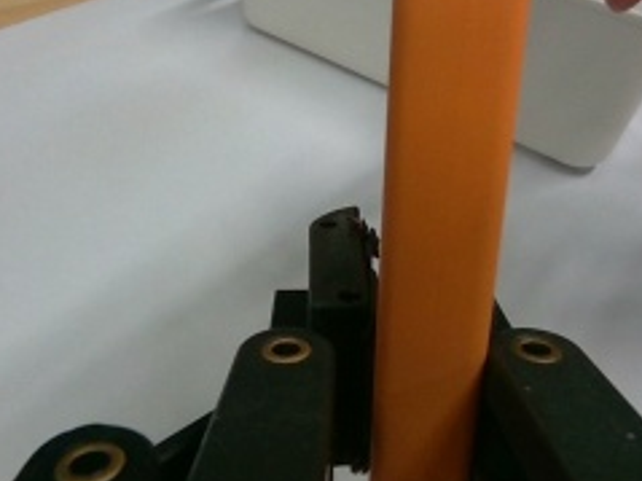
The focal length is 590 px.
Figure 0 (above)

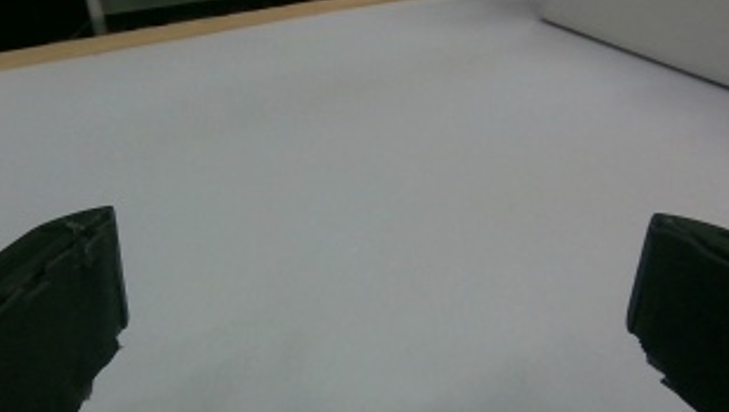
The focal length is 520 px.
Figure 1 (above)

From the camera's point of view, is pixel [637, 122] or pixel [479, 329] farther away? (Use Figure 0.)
It would be pixel [637, 122].
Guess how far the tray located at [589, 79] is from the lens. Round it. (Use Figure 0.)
About 0.30 m.
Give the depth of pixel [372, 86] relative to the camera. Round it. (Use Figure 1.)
0.37 m or so.
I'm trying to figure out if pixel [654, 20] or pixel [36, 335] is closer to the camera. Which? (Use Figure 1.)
It looks like pixel [36, 335] is nearer.
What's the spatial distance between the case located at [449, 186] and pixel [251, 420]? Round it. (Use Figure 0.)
It's about 0.03 m.
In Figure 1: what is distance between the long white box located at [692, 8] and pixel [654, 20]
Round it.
Around 0.03 m, point to point.
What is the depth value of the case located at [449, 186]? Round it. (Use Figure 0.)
The camera is 0.07 m from the case located at [449, 186].
